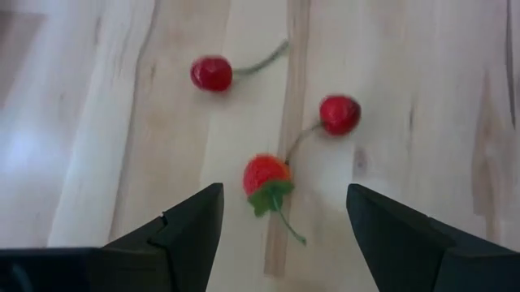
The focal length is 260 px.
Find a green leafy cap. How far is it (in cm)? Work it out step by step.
Pixel: (270, 197)
Edge pixels: (254, 212), (289, 181)
Size in the image = √((289 − 254)² + (212 − 181)²) = 47 px
True size ≈ 2.5 cm
Depth = focal length × true size / size in the image = 260 × 2.5 / 47 = 13.8 cm
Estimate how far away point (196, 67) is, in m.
0.15
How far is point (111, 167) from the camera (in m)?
0.17
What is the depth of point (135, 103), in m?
0.17
